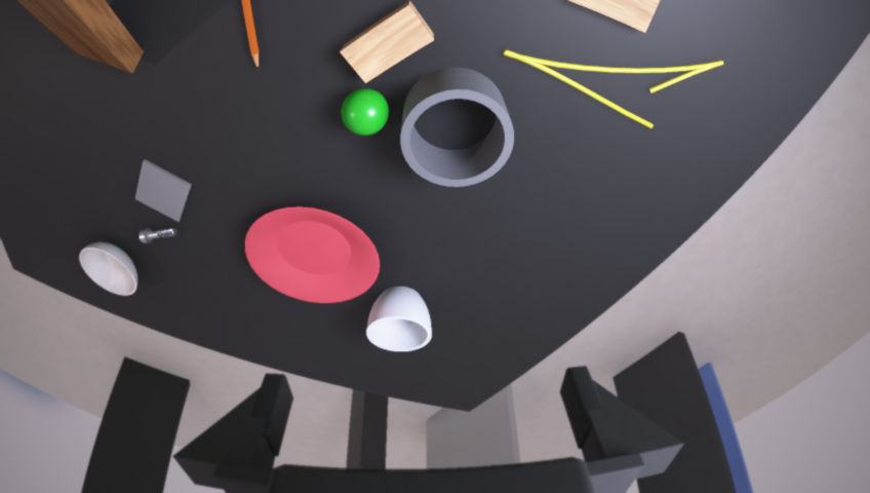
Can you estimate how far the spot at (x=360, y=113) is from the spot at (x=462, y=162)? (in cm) 10.4
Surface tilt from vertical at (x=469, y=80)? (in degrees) 0
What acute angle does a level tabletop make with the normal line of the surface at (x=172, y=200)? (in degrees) 90
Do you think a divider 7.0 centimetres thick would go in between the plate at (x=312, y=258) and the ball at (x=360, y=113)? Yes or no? Yes
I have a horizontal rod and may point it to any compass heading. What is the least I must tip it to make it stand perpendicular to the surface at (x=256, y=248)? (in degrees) 59
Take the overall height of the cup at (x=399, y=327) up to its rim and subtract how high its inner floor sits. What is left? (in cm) 5.3
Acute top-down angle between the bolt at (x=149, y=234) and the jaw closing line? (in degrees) 6
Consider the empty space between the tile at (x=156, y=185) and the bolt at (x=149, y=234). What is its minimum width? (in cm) 1.1
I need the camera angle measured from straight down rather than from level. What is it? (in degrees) 45
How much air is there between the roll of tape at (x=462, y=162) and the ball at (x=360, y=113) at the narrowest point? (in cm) 1.2
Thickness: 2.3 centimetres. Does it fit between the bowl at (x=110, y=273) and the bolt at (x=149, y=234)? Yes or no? Yes
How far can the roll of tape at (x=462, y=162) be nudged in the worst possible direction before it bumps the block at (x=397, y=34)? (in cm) 2.8
